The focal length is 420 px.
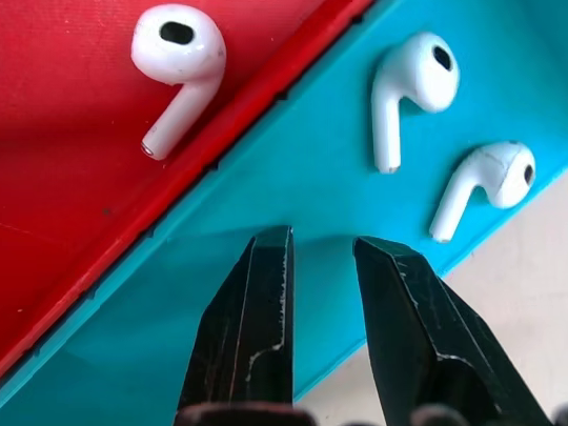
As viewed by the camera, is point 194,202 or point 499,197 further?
point 499,197

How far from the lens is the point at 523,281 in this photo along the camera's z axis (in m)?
0.125

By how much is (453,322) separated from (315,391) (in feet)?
0.214

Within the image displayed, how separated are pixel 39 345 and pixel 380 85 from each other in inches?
3.38

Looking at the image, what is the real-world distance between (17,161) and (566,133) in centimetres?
13.4

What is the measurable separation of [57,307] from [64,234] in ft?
0.092

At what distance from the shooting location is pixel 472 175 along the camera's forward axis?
0.332ft

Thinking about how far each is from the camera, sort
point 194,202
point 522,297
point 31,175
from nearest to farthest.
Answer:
point 194,202
point 31,175
point 522,297

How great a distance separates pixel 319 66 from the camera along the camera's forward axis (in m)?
0.066

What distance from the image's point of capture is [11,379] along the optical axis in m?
0.078

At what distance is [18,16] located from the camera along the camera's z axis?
0.268 feet

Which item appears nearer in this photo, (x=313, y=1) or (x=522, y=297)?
(x=313, y=1)

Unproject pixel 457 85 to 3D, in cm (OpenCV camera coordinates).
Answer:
(3.7, -2.8, 8.9)

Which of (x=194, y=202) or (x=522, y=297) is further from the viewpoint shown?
(x=522, y=297)

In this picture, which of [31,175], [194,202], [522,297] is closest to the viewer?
[194,202]

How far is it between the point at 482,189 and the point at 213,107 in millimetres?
73

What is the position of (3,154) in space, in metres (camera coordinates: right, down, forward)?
(-0.060, -0.013, 0.090)

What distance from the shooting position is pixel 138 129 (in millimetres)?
92

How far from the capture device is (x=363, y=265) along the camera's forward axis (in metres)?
0.095

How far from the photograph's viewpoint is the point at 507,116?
10.2cm

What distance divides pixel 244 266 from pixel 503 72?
0.076 metres

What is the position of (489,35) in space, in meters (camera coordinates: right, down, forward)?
(0.047, -0.041, 0.093)

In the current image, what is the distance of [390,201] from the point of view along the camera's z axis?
10.6 centimetres
